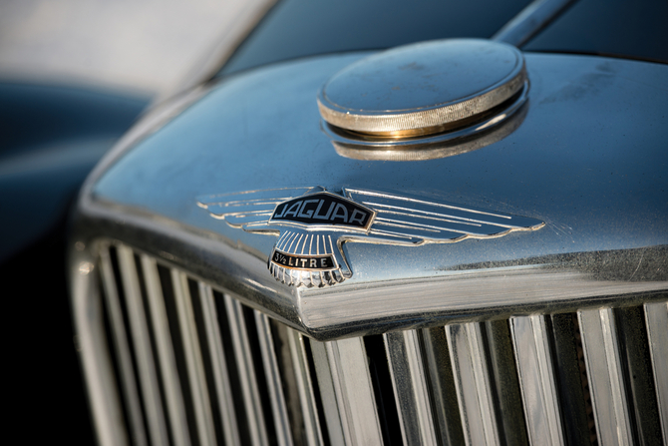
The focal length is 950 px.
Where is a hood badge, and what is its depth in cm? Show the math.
Location: (344, 223)
Edge pixels: (200, 205), (541, 225)
Size in the image = sqrt((541 - 200)**2 + (225 - 205)**2) = 342 px
Physical size ~ 12.2 cm
Distance from the camera = focal length * physical size / size in the image = 950 * 12.2 / 342 = 33.9 cm
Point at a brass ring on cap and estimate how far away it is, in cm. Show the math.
Location: (422, 87)
Edge pixels: (320, 107), (525, 69)
Size in the image = sqrt((525 - 320)**2 + (107 - 69)**2) = 208 px
Physical size ~ 8.2 cm
Distance from the camera = focal length * physical size / size in the image = 950 * 8.2 / 208 = 37.5 cm
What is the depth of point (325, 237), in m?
0.339
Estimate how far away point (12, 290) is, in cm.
47.4
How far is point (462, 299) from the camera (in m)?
0.334
